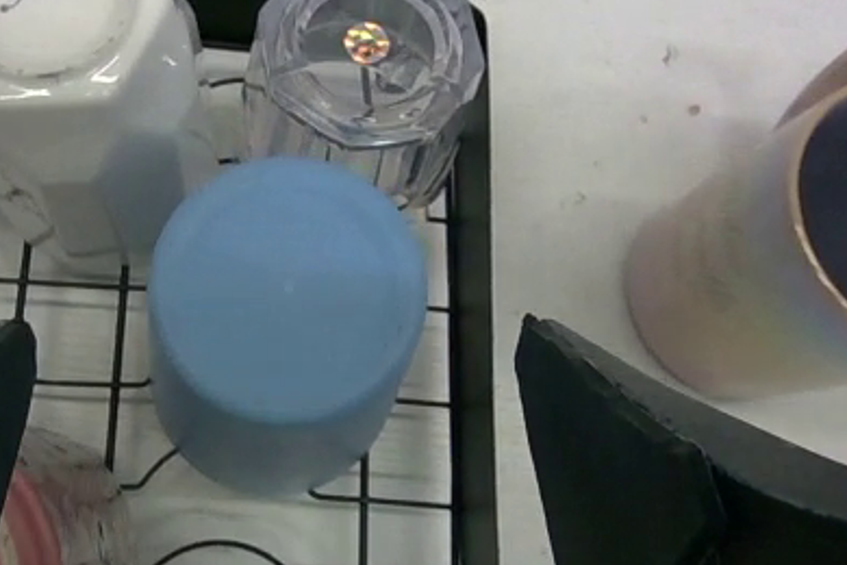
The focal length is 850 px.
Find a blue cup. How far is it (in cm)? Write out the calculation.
Location: (289, 272)
Opposite edges: (150, 327), (422, 327)
Span in pixels = 422 − 150 = 272 px
Physical span ≈ 5.7 cm
Depth = focal length × physical span / span in pixels = 850 × 5.7 / 272 = 17.8 cm
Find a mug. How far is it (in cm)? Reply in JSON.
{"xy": [53, 59], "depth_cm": 20.8}
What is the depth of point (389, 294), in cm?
18.0
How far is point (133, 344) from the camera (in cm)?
30.7
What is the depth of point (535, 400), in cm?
14.4
